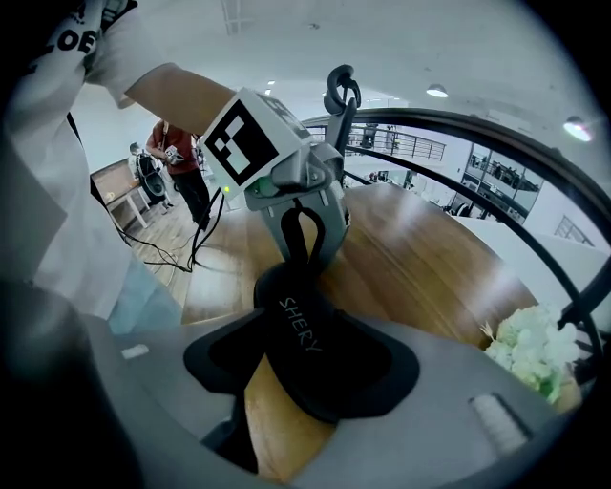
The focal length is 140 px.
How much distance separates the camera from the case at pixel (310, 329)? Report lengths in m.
Depth: 0.097 meters.

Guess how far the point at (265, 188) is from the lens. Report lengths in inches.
5.4 inches or so.

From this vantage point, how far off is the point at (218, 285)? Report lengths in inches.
It's roughly 7.4 inches from the lens.

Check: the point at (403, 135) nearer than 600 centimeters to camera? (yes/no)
Yes.

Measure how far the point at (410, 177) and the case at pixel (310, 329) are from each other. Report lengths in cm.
About 544.2 centimeters.

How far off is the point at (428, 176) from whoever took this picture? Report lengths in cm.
It's 41.1 centimeters away.

